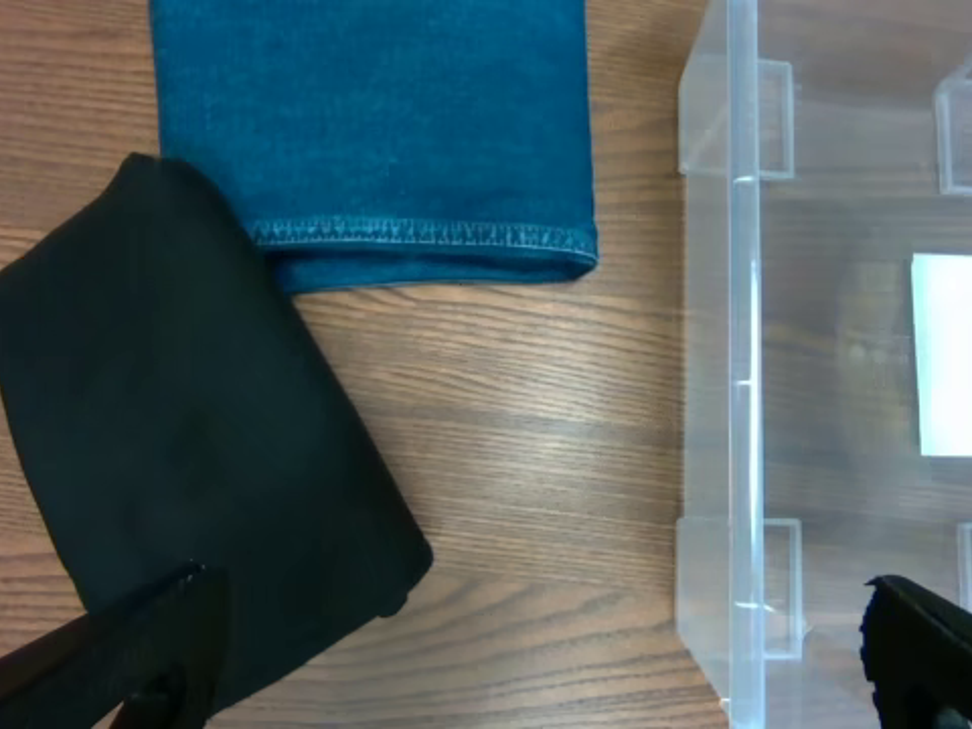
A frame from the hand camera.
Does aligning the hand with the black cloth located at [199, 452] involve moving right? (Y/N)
N
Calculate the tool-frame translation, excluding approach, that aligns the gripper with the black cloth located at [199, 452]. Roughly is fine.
left by 16 cm and down by 9 cm
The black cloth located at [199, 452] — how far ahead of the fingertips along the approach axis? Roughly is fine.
18 cm
